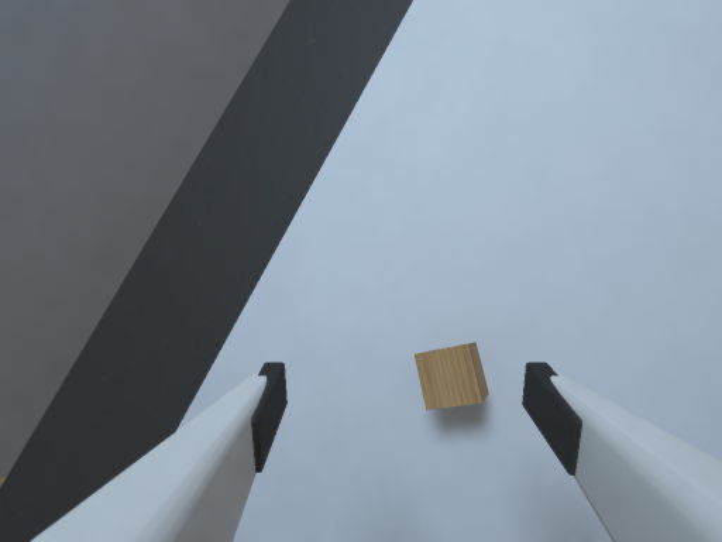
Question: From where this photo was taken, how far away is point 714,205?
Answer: That's 18.1 centimeters.

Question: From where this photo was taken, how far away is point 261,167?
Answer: That's 30.2 centimeters.

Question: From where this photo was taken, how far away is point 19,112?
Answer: That's 41.2 centimeters.

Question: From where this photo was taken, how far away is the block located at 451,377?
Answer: That's 19.2 centimeters.

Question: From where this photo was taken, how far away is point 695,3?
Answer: That's 19.4 centimeters.

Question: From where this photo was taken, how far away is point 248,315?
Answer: That's 28.6 centimeters.

